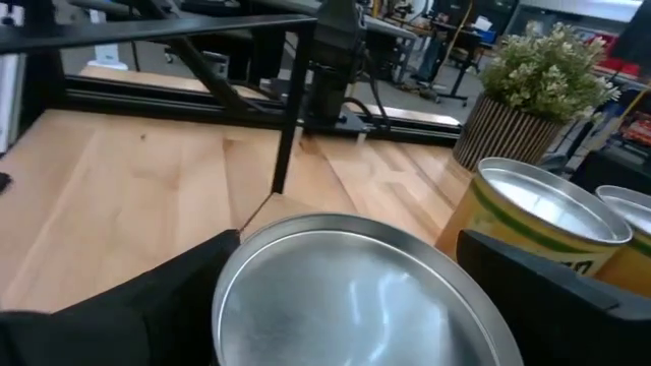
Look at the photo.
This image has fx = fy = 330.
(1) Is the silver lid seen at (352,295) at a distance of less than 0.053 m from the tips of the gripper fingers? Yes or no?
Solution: Yes.
